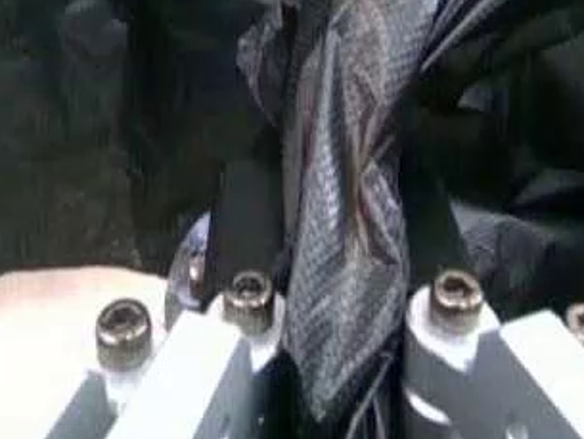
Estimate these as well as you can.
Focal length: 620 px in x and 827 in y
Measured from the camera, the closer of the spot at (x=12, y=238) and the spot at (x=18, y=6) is the spot at (x=18, y=6).
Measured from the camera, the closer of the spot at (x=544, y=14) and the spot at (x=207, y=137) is the spot at (x=544, y=14).
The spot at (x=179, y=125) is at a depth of 36.8 cm.
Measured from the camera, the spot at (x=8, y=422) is 41.1 cm away.
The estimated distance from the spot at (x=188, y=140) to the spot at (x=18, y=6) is 11.3 cm.
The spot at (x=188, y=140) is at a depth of 37.1 cm.
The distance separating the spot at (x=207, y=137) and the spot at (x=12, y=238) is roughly 12.1 cm.
